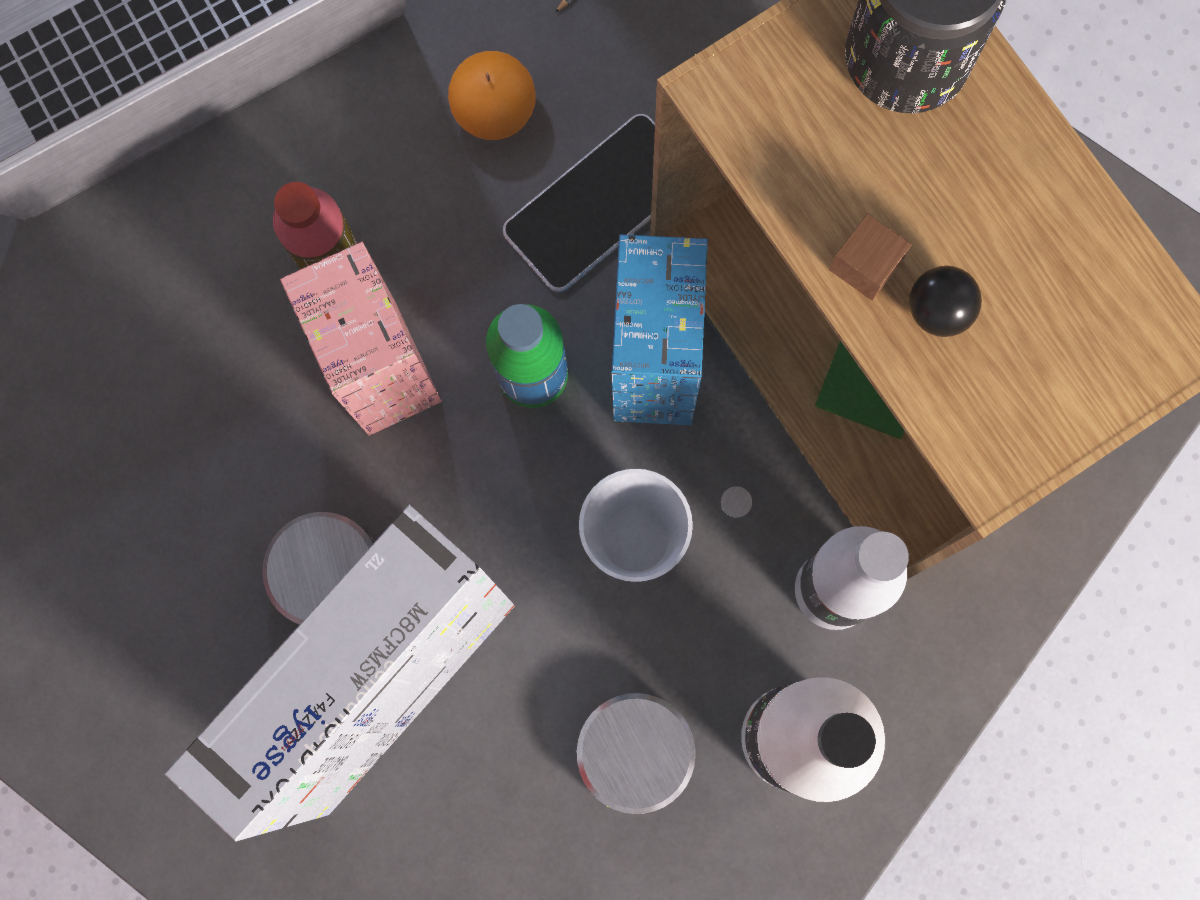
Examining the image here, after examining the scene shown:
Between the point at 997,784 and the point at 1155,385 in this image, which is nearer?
the point at 1155,385

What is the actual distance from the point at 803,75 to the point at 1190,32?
4.540 ft

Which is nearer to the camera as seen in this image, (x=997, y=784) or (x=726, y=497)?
(x=726, y=497)

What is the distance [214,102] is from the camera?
1201 millimetres

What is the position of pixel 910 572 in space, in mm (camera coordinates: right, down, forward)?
(216, 85, 1114)

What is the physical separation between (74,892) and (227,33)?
115.6 cm

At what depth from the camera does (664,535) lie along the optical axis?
120.0 centimetres

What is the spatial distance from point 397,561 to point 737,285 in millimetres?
427

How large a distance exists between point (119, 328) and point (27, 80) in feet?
0.701

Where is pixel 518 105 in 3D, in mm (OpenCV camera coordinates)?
(-62, -260, 1211)

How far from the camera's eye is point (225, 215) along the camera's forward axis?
1.253 m

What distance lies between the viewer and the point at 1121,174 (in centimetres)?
124.6

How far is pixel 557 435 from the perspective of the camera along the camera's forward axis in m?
1.218

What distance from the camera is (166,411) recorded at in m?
1.227

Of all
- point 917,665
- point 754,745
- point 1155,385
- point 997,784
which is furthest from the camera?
point 997,784

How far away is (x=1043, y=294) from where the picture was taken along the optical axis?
0.917 meters

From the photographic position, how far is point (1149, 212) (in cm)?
124.0
